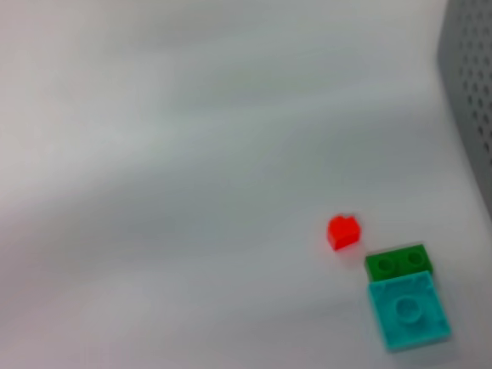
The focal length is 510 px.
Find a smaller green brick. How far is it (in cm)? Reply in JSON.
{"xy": [398, 262], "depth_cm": 27.4}
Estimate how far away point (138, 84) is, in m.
0.376
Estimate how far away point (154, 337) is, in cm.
27.7
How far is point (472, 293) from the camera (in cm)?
27.0
